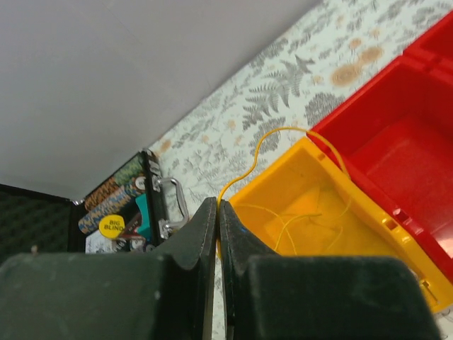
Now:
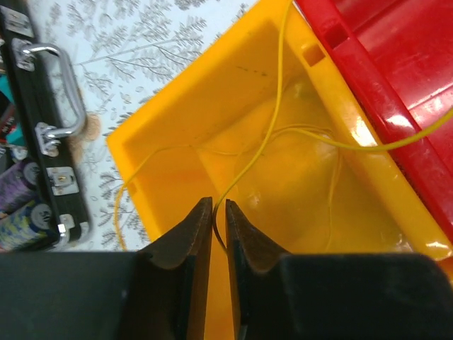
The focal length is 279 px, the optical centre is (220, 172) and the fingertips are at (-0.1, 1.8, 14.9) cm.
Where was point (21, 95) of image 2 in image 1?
[152, 204]
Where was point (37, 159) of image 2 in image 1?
[156, 241]
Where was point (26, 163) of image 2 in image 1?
[147, 244]
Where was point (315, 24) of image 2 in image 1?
[319, 146]
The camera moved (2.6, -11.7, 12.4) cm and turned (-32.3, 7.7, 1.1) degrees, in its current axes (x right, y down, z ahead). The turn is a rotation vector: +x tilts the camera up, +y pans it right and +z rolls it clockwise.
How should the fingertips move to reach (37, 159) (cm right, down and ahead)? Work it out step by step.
Same point in image 1: (156, 241)
Lens distortion: small
Without the rotation = (156, 241) rotated by (32.3, -7.7, -1.1) degrees = (112, 80)
Disparity in y = 80 - 159 = -79 px
Pixels from centre = 80 - 172 = -92 px
Depth = (focal length * move down - pixels from centre * move ahead) / disparity = (279 * (-11.7) - (-92) * 12.4) / (-79) = (-3264.3 - (-1140.8)) / (-79) = -2123.5 / (-79) = 26.9 cm
Right of the camera: about -18.0 cm
Down from the camera: about -1.2 cm
From the fingertips = (right, down, depth) - fingertips = (-18.0, -1.2, 26.9) - (-0.1, 1.8, 14.9) = (-17.9, -3.0, 12.0) cm
Between the fingers? no
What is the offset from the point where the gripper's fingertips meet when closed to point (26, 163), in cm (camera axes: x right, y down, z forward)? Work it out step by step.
Same point in image 1: (147, 244)
Lens distortion: small
Without the rotation = (147, 244) rotated by (32.3, -7.7, -1.1) degrees = (103, 84)
Disparity in y = 84 - 163 = -79 px
Pixels from centre = 84 - 172 = -88 px
Depth = (focal length * move down - pixels from centre * move ahead) / disparity = (279 * (-11.7) - (-88) * 12.4) / (-79) = (-3264.3 - (-1091.2)) / (-79) = -2173.1 / (-79) = 27.5 cm
Right of the camera: about -19.5 cm
Down from the camera: about -0.9 cm
From the fingertips = (right, down, depth) - fingertips = (-19.5, -0.9, 27.5) - (-0.1, 1.8, 14.9) = (-19.4, -2.7, 12.6) cm
Between the fingers? no
